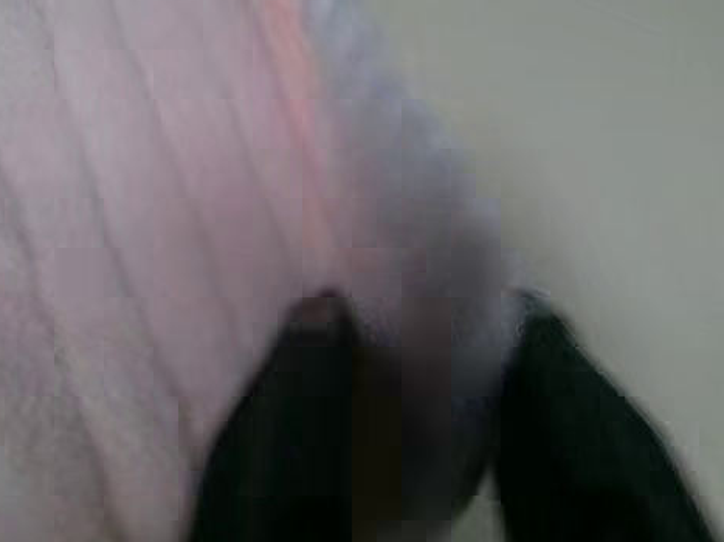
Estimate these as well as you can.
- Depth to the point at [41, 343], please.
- 86 mm.
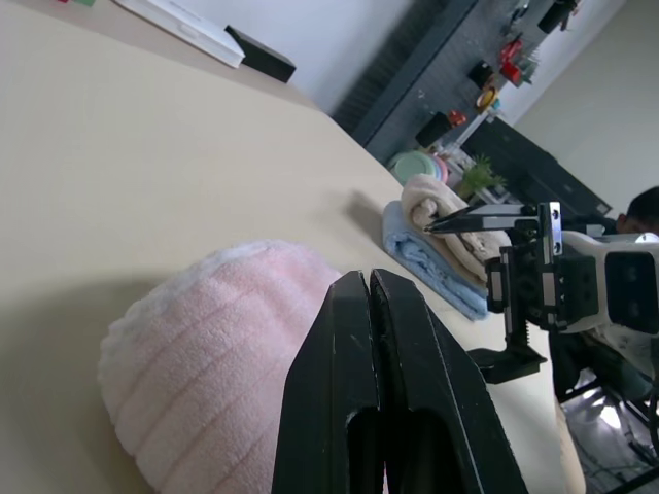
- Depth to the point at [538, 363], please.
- 237 mm.
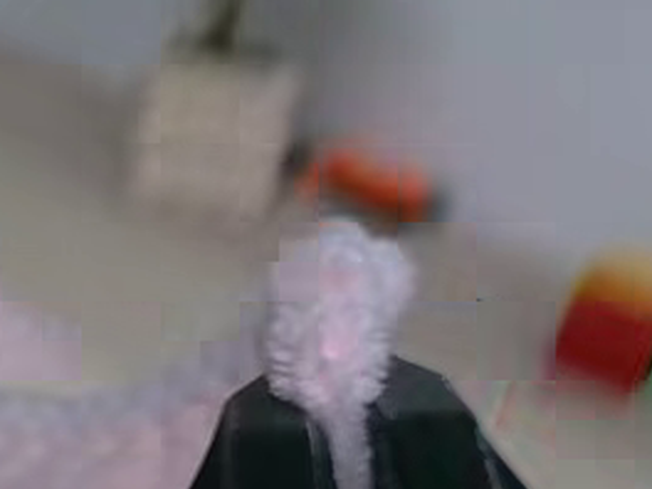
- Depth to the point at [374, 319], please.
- 87 mm.
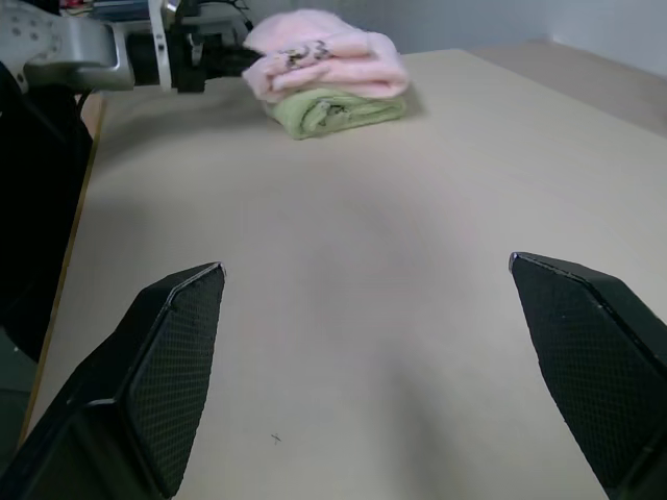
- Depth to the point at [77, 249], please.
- 322 mm.
